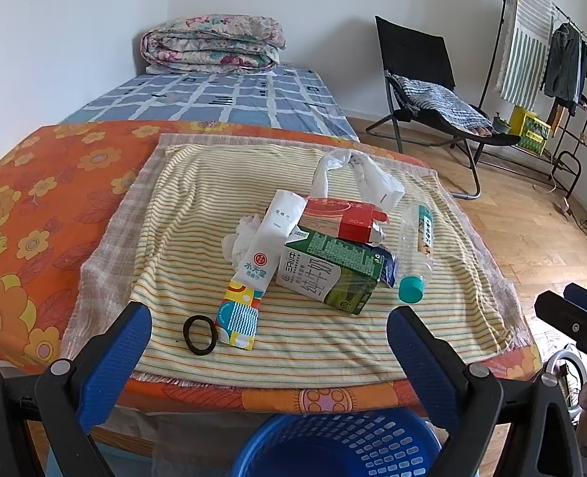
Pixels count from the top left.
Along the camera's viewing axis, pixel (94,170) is 18.5 inches out.
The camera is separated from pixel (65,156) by 19.6 inches.
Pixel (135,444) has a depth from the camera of 15.3 inches.
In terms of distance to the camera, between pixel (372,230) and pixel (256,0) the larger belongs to pixel (256,0).
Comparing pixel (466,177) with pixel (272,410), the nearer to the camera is pixel (272,410).
